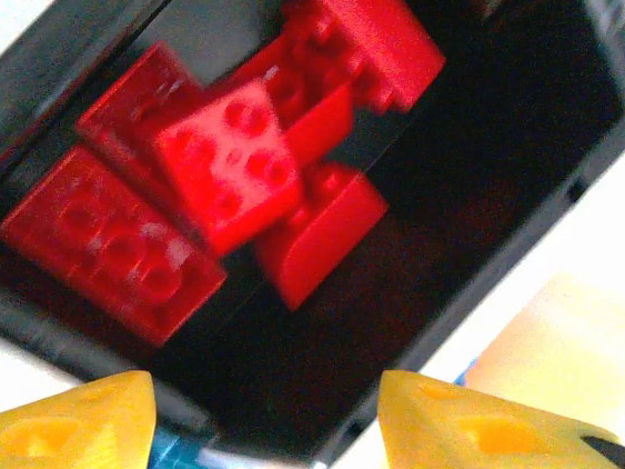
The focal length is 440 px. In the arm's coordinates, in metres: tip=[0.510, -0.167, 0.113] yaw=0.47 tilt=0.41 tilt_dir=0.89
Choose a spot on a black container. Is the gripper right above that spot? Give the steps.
Black container: at (515, 129)
Spot straight below the gripper: (196, 282)
Error right in the picture ≈ 0.100 m
Error up in the picture ≈ 0.050 m
Picture right, in the arm's axes = (cos(yaw), sin(yaw)) = (cos(0.47), sin(0.47)) = (0.892, 0.453)
Picture up, in the arm's axes = (-sin(yaw), cos(yaw)) = (-0.453, 0.892)
Move = error right × picture right + error up × picture up = 0.100 × (0.892, 0.453) + 0.050 × (-0.453, 0.892) = (0.067, 0.090) m
Target = tip + move = (0.510, -0.167) + (0.067, 0.090) = (0.577, -0.077) m
Length of the move = √(0.067² + 0.090²) = 0.112 m
Lined up (within 0.02 m)? 0.112 ≥ 0.02, so no
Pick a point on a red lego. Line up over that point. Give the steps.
Red lego: at (81, 226)
Spot straight below the gripper: (196, 282)
Error right in the picture ≈ -0.034 m
Error up in the picture ≈ 0.023 m
Picture right, in the arm's axes = (cos(yaw), sin(yaw)) = (cos(0.47), sin(0.47)) = (0.892, 0.453)
Picture up, in the arm's axes = (-sin(yaw), cos(yaw)) = (-0.453, 0.892)
Move = error right × picture right + error up × picture up = -0.034 × (0.892, 0.453) + 0.023 × (-0.453, 0.892) = (-0.041, 0.005) m
Target = tip + move = (0.510, -0.167) + (-0.041, 0.005) = (0.469, -0.162) m
Length of the move = √((-0.041)² + 0.005²) = 0.041 m
Lined up to begin with (within 0.02 m)? 0.041 ≥ 0.02, so no
